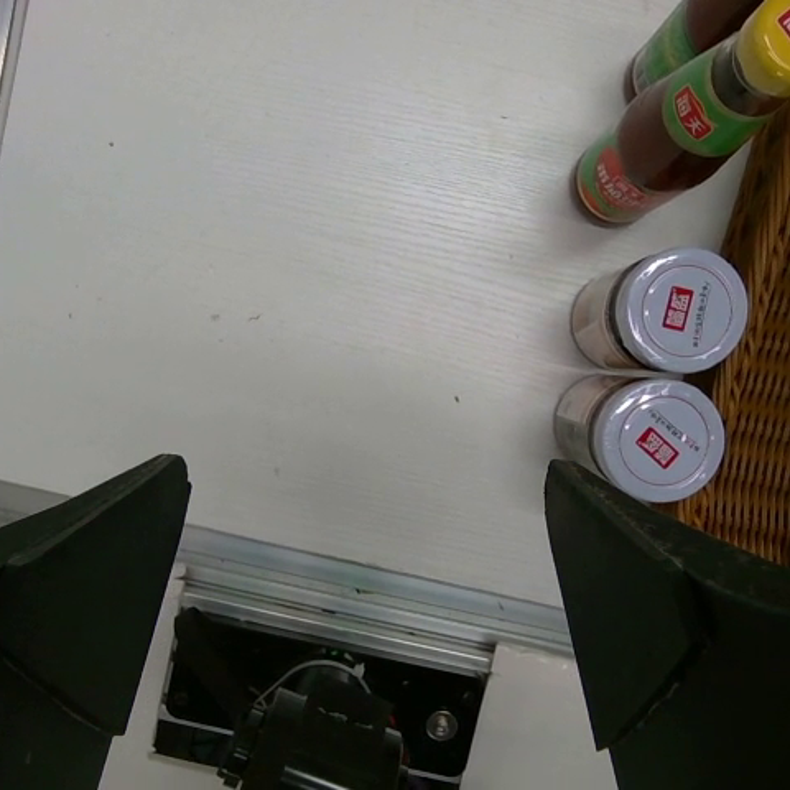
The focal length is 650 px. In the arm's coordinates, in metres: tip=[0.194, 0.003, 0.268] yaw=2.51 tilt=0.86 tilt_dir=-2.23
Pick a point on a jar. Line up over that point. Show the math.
Jar: pixel (670, 313)
Going straight down, the gripper lands at: (369, 416)
Error right in the picture ≈ 0.146 m
Error up in the picture ≈ 0.055 m
Picture right, in the arm's axes = (cos(yaw), sin(yaw)) = (cos(2.51), sin(2.51)) = (-0.807, 0.590)
Picture up, in the arm's axes = (-sin(yaw), cos(yaw)) = (-0.590, -0.807)
Move = error right × picture right + error up × picture up = 0.146 × (-0.807, 0.590) + 0.055 × (-0.590, -0.807) = (-0.150, 0.042) m
Target = tip + move = (0.194, 0.003) + (-0.150, 0.042) = (0.044, 0.045) m
Length of the move = √((-0.150)² + 0.042²) = 0.156 m
Lined up before the move (within 0.02 m)? 0.156 ≥ 0.02, so no
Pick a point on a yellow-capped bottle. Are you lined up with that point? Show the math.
Yellow-capped bottle: pixel (700, 114)
Going straight down, the gripper lands at: (369, 416)
Error right in the picture ≈ 0.131 m
Error up in the picture ≈ 0.127 m
Picture right, in the arm's axes = (cos(yaw), sin(yaw)) = (cos(2.51), sin(2.51)) = (-0.807, 0.590)
Picture up, in the arm's axes = (-sin(yaw), cos(yaw)) = (-0.590, -0.807)
Move = error right × picture right + error up × picture up = 0.131 × (-0.807, 0.590) + 0.127 × (-0.590, -0.807) = (-0.181, -0.025) m
Target = tip + move = (0.194, 0.003) + (-0.181, -0.025) = (0.013, -0.022) m
Length of the move = √((-0.181)² + (-0.025)²) = 0.183 m
Lined up (within 0.02 m)? 0.183 ≥ 0.02, so no
